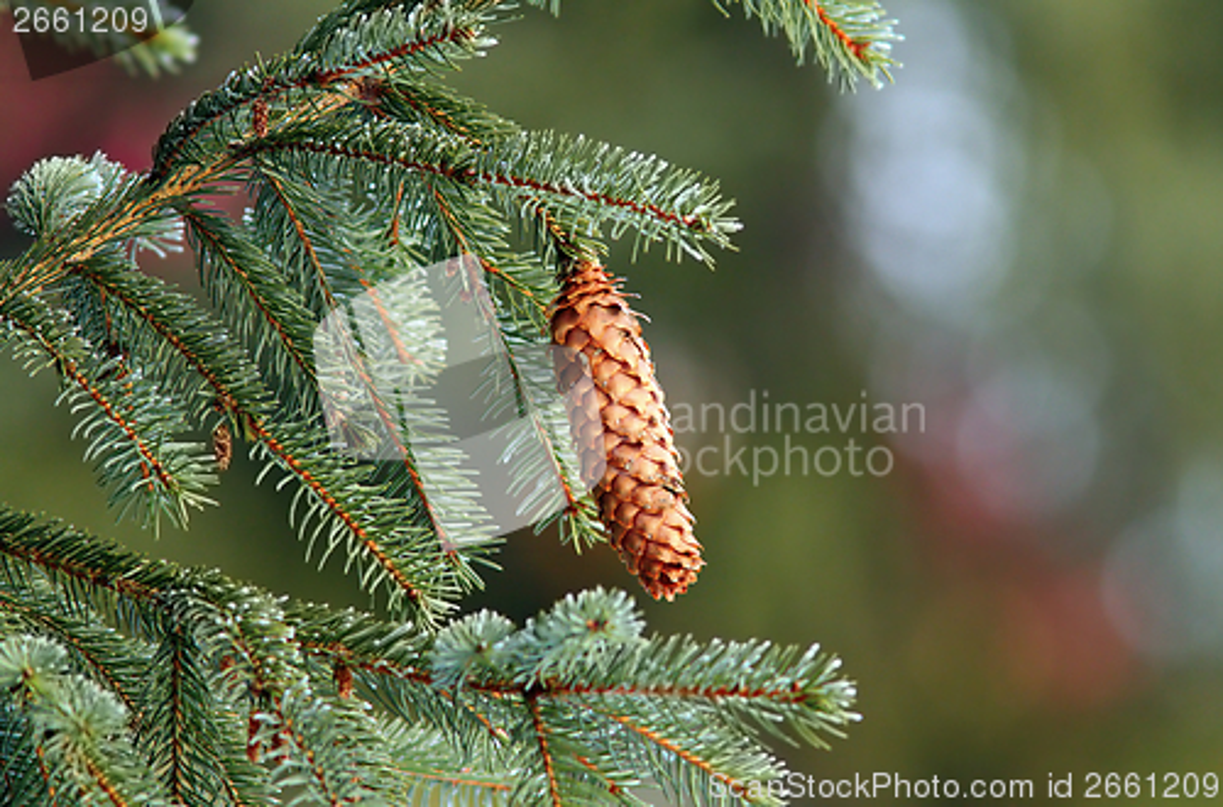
Query: how wide would u say the brown pine cone near column 627, row 434 is
Answer in centimeters.
Result: 3.2cm.
Query: What's your best estimate of how long the brown pine cone near column 627, row 434 is (centimeters)?
Result: 11.8cm.
